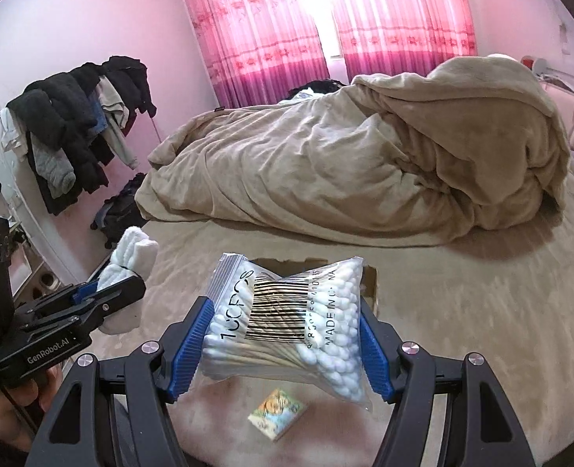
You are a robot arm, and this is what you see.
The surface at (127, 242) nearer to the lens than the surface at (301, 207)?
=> yes
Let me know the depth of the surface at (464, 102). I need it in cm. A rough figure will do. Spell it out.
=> twenty-four centimetres
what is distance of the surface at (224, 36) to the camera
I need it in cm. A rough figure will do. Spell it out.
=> two hundred eight centimetres
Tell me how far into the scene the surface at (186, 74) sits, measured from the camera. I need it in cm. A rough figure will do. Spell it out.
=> two hundred fourteen centimetres
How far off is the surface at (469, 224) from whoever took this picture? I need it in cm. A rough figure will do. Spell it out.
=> thirty-nine centimetres
